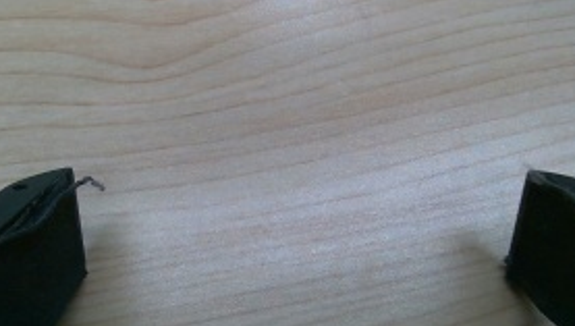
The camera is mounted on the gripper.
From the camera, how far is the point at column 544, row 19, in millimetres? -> Maybe 134 mm.
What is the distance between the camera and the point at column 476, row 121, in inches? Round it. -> Approximately 5 in.
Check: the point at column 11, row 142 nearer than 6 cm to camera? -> no
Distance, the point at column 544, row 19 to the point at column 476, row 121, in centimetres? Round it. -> Estimated: 4 cm.
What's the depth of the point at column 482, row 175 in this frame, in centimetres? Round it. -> Close to 11 cm.
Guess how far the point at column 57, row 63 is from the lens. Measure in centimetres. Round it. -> About 12 cm.
